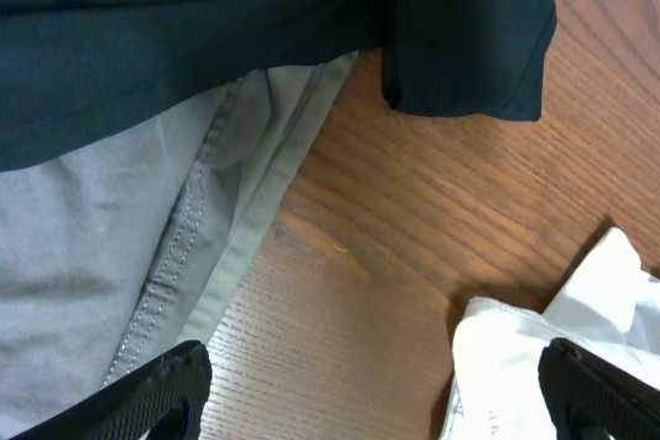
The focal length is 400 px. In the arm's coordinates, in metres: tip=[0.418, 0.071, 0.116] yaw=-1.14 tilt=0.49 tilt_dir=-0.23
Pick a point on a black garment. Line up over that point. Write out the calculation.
Black garment: pixel (95, 61)
Where the gripper would land: (302, 265)
Gap right in the image ≈ -0.080 m
Gap up in the image ≈ 0.085 m
Image right, in the arm's axes = (cos(yaw), sin(yaw)) = (cos(-1.14), sin(-1.14)) = (0.418, -0.909)
Image up, in the arm's axes = (-sin(yaw), cos(yaw)) = (0.909, 0.418)
Move = gap right · image right + gap up · image up = -0.080 · (0.418, -0.909) + 0.085 · (0.909, 0.418) = (0.044, 0.108) m
New position = tip + move = (0.418, 0.071) + (0.044, 0.108) = (0.462, 0.179) m
Distance to move = √(0.044² + 0.108²) = 0.117 m
Lined up to begin with (within 0.02 m)? 0.117 ≥ 0.02, so no
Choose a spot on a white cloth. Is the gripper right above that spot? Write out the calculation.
White cloth: pixel (614, 307)
Where the gripper would land: (302, 265)
Gap right in the image ≈ 0.208 m
Gap up in the image ≈ -0.036 m
Image right, in the arm's axes = (cos(yaw), sin(yaw)) = (cos(-1.14), sin(-1.14)) = (0.418, -0.909)
Image up, in the arm's axes = (-sin(yaw), cos(yaw)) = (0.909, 0.418)
Move = gap right · image right + gap up · image up = 0.208 · (0.418, -0.909) + (-0.036) · (0.909, 0.418) = (0.054, -0.204) m
New position = tip + move = (0.418, 0.071) + (0.054, -0.204) = (0.472, -0.133) m
Distance to move = √(0.054² + (-0.204)²) = 0.211 m
Lined up (within 0.02 m)? 0.211 ≥ 0.02, so no
